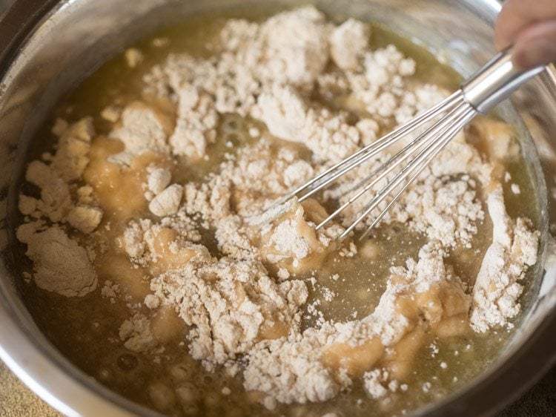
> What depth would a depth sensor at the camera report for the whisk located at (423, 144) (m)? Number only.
0.387
